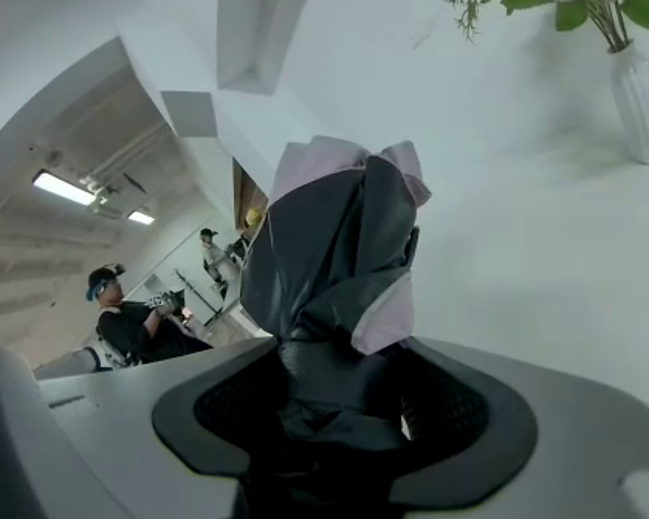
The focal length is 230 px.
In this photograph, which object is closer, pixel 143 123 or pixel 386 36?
pixel 386 36

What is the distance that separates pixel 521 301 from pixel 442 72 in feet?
1.400

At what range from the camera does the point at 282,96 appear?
74.2 cm

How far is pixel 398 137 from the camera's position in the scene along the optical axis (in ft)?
1.753

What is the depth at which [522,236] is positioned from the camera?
0.723 feet

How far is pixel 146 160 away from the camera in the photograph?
3.069 m

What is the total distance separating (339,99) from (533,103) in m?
0.491

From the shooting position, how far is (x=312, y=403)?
0.290 ft

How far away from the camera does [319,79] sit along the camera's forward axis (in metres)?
0.557

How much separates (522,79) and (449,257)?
328 mm

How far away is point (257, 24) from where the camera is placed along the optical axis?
50.8 centimetres

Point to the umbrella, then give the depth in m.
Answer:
(339,240), 0.099 m

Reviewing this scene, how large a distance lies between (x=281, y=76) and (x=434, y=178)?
2.045ft

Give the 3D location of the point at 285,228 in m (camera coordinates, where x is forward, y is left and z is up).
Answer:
(0.103, 0.017, 0.014)

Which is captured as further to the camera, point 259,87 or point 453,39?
point 259,87

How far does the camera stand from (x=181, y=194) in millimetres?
4780

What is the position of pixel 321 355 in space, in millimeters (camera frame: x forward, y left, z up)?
(95, 1, -40)

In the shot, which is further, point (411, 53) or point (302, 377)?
point (411, 53)
